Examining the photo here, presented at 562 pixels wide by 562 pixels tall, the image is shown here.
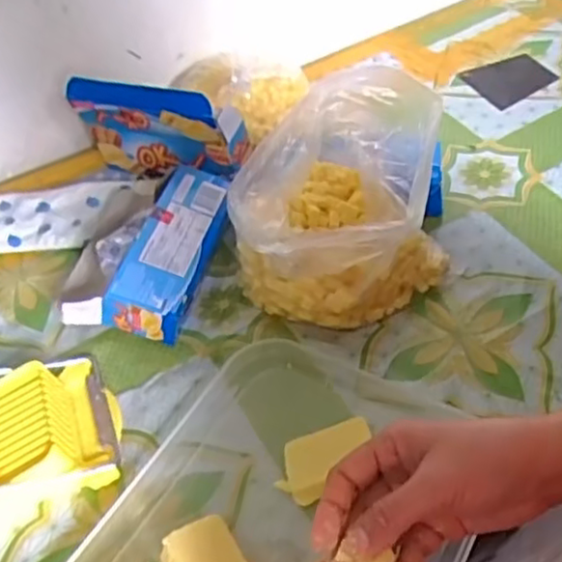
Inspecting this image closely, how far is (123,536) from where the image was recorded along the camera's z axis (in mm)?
503

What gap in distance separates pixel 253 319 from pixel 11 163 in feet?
1.321

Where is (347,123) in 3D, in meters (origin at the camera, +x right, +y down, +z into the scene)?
(0.061, -0.142, 0.589)

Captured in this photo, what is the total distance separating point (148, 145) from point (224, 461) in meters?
0.377

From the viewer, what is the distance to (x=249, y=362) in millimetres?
577

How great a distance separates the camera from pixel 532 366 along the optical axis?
0.532 m

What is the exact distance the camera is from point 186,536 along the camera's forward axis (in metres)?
0.459

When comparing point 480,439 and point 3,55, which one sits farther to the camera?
point 3,55

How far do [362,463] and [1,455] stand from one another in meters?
0.310

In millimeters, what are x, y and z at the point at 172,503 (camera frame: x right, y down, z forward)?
(-79, 167, 513)

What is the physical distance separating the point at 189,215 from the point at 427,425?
1.188 ft

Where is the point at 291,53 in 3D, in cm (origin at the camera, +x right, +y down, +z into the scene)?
(2.6, -50.4, 146.5)

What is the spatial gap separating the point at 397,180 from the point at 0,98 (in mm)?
481

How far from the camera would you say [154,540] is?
50.2 centimetres

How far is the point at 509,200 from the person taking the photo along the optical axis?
2.175 feet

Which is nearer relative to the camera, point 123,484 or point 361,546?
point 361,546

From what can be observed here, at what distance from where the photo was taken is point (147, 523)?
50.8 centimetres

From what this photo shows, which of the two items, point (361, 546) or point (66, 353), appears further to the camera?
point (66, 353)

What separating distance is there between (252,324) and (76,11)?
0.421 m

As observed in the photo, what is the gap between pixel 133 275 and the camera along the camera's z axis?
598 mm

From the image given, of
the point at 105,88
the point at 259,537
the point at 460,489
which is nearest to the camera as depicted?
the point at 460,489

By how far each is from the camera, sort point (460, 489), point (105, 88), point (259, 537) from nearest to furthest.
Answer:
point (460, 489) < point (259, 537) < point (105, 88)

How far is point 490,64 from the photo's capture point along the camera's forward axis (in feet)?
2.755
